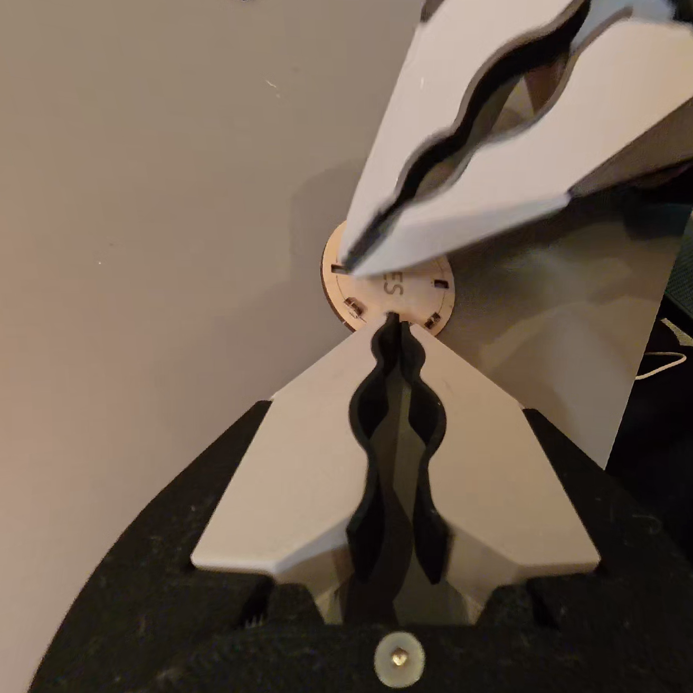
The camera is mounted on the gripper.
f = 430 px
**So is the grey table at (x=120, y=192) further from the camera than 300 millimetres, would you say?**
No.

**At what distance from the camera does the round wooden disc at (x=410, y=297) appear? Use a full sentence.**
The range from the camera to the round wooden disc at (x=410, y=297) is 158 millimetres.

**Who's closer to the camera, pixel (x=177, y=500) or pixel (x=557, y=9)? Use a full sentence.**
Between pixel (x=177, y=500) and pixel (x=557, y=9), the one more in the foreground is pixel (x=177, y=500).

**Pixel (x=309, y=3) or pixel (x=147, y=171): which one is farther away from the camera? Use a full sentence.**
In this photo, of pixel (x=309, y=3) and pixel (x=147, y=171), the more distant one is pixel (x=309, y=3).

